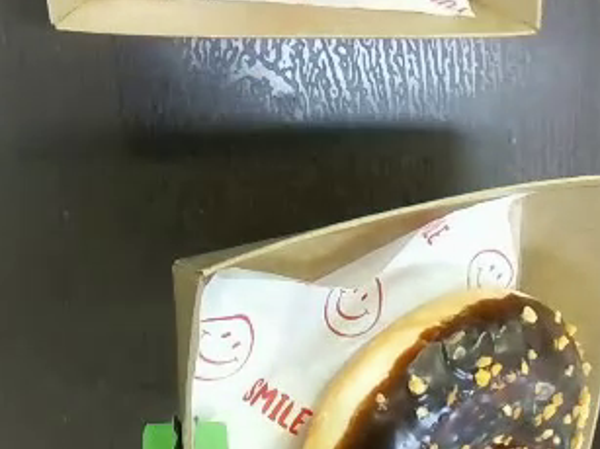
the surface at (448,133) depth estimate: 229 millimeters
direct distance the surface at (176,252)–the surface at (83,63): 67 millimeters
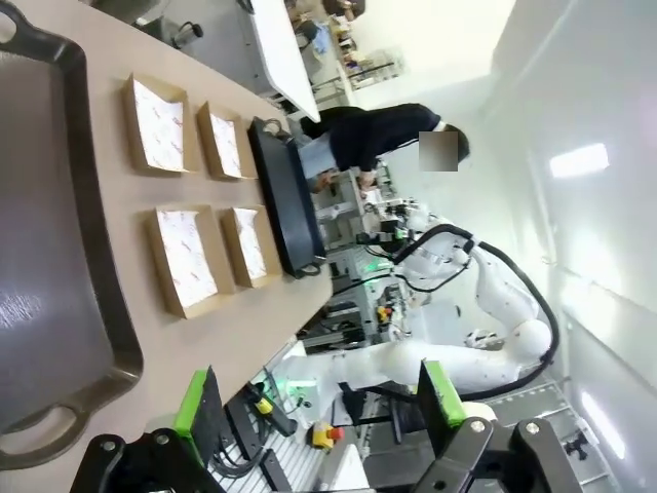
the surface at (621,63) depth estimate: 1507 millimeters
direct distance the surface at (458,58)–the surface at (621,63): 2977 millimeters
